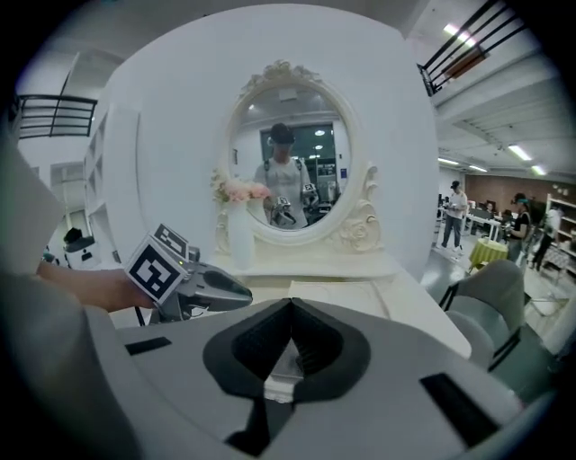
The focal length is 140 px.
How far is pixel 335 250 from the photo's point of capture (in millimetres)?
495

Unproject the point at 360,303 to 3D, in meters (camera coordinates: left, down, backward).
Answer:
(-0.164, 0.173, -0.286)

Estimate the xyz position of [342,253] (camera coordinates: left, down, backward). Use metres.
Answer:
(-0.189, 0.085, -0.493)

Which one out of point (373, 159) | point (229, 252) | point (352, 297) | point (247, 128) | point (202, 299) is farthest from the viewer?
point (229, 252)

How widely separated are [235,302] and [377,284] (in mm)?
414

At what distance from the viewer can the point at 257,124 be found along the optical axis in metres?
0.434

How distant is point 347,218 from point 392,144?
12.44 inches

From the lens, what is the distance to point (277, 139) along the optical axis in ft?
1.485

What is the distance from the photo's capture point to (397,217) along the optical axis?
429 millimetres

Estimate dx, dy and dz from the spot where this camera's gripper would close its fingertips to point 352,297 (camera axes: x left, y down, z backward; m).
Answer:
(-0.158, 0.115, -0.201)

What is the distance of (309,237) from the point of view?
489 mm

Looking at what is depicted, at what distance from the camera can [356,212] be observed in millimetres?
443

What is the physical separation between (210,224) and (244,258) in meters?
0.289

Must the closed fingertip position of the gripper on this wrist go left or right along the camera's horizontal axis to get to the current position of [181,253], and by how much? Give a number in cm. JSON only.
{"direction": "left", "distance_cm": 13.7}

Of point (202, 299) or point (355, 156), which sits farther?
point (355, 156)

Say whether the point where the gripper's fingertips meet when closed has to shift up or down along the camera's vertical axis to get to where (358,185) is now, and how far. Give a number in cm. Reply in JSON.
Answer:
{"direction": "up", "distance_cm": 20.7}

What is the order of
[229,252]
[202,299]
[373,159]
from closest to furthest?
[202,299], [373,159], [229,252]

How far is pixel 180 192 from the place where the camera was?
0.560 metres

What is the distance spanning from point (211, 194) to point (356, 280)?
0.657 m

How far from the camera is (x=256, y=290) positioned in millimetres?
474

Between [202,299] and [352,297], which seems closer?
[202,299]

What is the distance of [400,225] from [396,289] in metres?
0.237

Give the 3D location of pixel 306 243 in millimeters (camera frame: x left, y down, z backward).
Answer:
(-53, 47, -497)

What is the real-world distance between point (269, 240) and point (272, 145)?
0.359m

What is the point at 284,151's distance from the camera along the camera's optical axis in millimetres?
465

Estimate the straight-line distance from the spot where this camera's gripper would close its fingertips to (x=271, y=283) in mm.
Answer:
435

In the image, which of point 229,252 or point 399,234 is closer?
point 399,234
